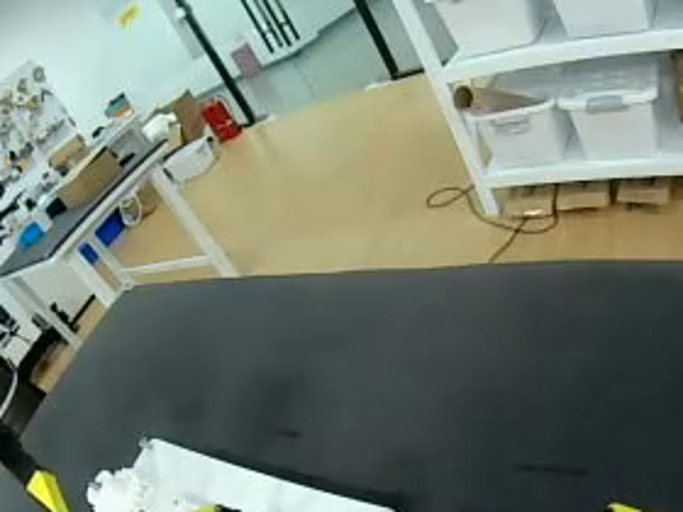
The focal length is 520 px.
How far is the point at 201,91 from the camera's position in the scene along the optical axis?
3.793 meters

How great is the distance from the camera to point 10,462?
12.96 inches

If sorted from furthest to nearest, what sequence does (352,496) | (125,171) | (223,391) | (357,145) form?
1. (357,145)
2. (125,171)
3. (223,391)
4. (352,496)

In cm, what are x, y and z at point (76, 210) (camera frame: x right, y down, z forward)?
(-101.9, -20.4, 179.5)

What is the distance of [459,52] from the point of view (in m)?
1.428

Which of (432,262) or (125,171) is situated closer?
(432,262)

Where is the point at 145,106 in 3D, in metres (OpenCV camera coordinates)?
(-1.583, -1.218, 3.796)

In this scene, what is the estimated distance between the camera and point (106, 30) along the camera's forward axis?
3.477 meters

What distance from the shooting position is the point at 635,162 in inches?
52.55

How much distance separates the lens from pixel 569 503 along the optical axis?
236mm

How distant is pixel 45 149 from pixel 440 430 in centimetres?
337.0

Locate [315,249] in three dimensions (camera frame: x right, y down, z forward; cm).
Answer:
(-10.4, -2.6, 209.4)

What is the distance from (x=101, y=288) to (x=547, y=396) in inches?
61.66

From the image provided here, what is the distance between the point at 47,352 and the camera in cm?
289.5

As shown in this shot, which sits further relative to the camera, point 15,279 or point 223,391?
point 15,279

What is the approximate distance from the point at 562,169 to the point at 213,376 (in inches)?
52.35

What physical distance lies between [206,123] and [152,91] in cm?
56.7

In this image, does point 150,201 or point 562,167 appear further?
point 150,201

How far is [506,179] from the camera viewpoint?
1.607 m

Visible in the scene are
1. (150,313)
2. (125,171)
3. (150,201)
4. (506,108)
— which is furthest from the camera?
(150,201)

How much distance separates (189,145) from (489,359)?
12.360 feet

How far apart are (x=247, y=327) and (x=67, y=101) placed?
345.4 centimetres

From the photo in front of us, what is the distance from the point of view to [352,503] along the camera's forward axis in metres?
0.305
